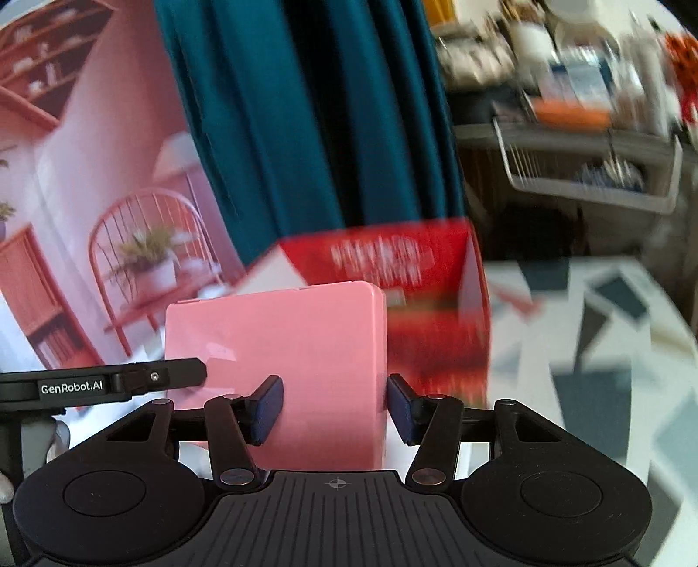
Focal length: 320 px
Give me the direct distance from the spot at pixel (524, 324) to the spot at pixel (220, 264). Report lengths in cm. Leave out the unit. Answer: 97.0
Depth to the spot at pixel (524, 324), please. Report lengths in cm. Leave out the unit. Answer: 39.1
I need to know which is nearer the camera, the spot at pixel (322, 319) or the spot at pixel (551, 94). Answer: spot at pixel (322, 319)
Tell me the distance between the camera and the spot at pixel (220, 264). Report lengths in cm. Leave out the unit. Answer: 108.8
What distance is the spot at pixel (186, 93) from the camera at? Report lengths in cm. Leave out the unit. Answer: 44.8
